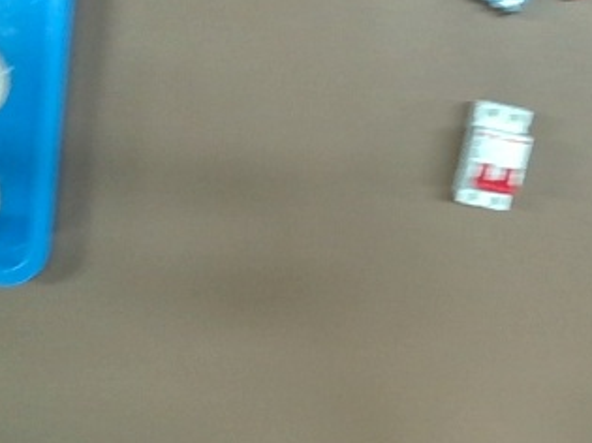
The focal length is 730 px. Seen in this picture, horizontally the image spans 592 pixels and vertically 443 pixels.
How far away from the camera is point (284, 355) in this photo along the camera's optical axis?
0.633 m

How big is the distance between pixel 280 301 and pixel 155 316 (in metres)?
0.108

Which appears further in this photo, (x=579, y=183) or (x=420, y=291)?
(x=420, y=291)

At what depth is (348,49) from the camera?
22.27 inches

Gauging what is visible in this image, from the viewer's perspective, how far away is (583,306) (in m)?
0.585

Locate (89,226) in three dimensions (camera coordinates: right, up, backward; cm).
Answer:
(-16.7, -0.4, -63.1)

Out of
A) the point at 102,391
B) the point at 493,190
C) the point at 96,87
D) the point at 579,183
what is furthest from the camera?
the point at 102,391

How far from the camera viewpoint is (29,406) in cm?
67.8

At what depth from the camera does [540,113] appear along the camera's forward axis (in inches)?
21.84

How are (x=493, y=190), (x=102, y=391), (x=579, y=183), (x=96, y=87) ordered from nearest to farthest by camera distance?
(x=493, y=190) < (x=579, y=183) < (x=96, y=87) < (x=102, y=391)

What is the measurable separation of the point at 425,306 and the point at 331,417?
132 mm

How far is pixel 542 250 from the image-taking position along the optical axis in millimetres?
580

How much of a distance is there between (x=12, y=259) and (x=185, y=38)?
0.742 ft

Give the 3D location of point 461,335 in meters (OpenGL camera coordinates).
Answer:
(0.141, -0.097, -0.606)

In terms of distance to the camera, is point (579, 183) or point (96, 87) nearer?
point (579, 183)

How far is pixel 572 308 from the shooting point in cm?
58.7

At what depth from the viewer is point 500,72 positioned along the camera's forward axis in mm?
552

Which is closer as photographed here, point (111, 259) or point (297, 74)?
point (297, 74)

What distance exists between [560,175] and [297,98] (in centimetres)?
21.9

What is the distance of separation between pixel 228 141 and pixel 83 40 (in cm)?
13.4

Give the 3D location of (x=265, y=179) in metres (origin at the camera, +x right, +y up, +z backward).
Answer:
(-0.022, 0.034, -0.600)

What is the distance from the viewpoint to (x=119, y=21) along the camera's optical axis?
588 millimetres

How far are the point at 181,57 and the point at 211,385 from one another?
27.9 cm
